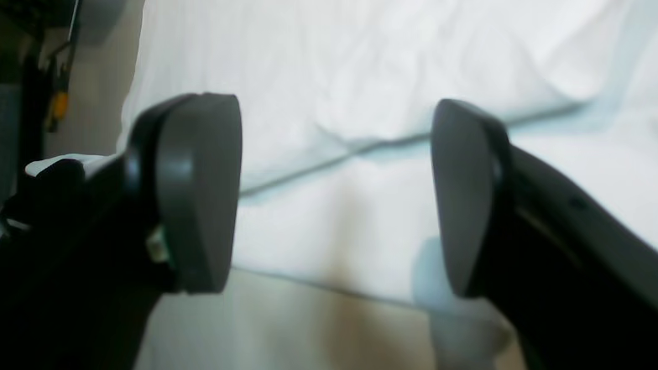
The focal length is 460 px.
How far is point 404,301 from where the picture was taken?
0.211 metres

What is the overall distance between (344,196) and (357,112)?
47mm

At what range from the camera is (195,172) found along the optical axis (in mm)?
84

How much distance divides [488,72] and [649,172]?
7.3cm

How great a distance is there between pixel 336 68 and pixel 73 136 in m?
0.607

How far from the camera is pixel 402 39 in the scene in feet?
0.765

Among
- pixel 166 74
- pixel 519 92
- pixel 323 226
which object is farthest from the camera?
pixel 166 74

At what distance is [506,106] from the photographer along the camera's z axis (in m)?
0.185

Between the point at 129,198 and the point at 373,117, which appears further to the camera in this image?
the point at 373,117

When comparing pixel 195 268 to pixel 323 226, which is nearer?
pixel 195 268

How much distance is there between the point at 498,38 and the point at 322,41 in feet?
0.401

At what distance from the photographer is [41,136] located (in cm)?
92.2

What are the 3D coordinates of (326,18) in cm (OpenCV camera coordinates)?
(-0.2, -10.5, 28.5)

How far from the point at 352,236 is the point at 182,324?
193mm

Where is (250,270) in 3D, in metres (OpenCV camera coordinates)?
(-0.052, 0.056, 0.307)

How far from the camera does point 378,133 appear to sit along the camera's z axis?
235 millimetres

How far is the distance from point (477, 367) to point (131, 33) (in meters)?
0.580

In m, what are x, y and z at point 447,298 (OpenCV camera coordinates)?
(0.050, 0.047, 0.195)

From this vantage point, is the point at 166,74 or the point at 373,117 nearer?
the point at 373,117

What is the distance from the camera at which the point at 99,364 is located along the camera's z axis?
0.074 meters

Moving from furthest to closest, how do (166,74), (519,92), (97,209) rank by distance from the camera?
(166,74)
(519,92)
(97,209)

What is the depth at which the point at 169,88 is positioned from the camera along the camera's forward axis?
459 millimetres

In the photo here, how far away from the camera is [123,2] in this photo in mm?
640
